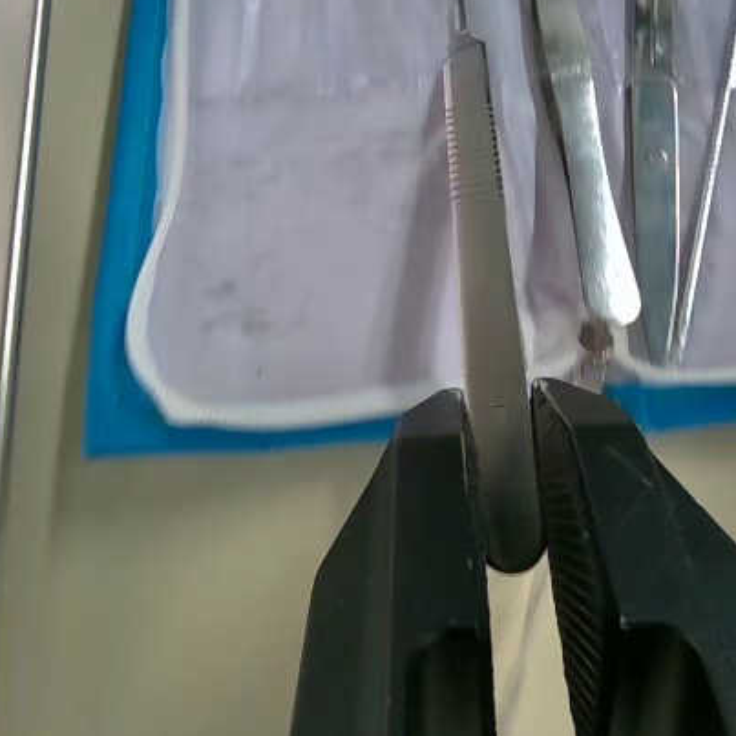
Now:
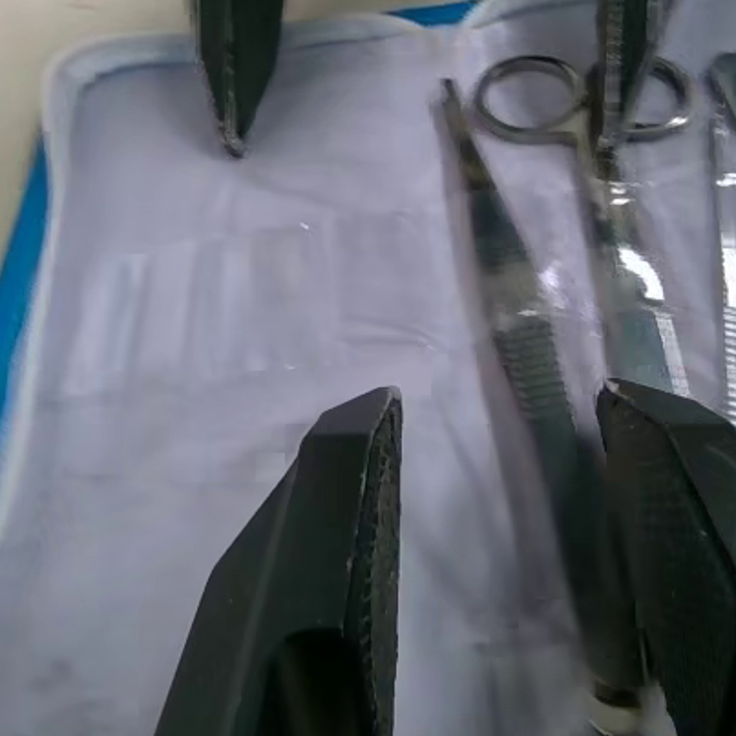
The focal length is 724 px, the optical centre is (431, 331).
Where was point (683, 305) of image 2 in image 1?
[694, 81]
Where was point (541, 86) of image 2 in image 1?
out of view
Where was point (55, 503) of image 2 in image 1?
[211, 177]
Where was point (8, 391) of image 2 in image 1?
[159, 91]
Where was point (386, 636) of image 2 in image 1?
on the gripper
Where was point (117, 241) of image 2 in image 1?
out of view
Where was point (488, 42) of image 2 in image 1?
out of view
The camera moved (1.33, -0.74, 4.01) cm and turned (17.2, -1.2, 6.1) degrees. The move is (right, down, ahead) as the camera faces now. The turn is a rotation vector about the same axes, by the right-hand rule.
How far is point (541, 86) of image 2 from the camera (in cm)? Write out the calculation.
Match in image 1: out of view, so can't triangulate
Depth: about 14.9 cm
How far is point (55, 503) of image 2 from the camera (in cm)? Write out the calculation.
Match in image 1: (211, 177)
Lens distortion: small
With the camera's turn undone = (211, 177) rotated by (-17.2, 1.2, -6.1) degrees = (227, 420)
Shift in x = 227 - 55 = 172 px
Pixels from centre = 227 - 431 = -204 px
Depth = (focal length * move right - pixels from centre * move ahead) / shift = (724 * 1.33 - (-204) * 4.01) / 172 = (962.92 - (-818.04)) / 172 = 1780.96 / 172 = 10.4 cm
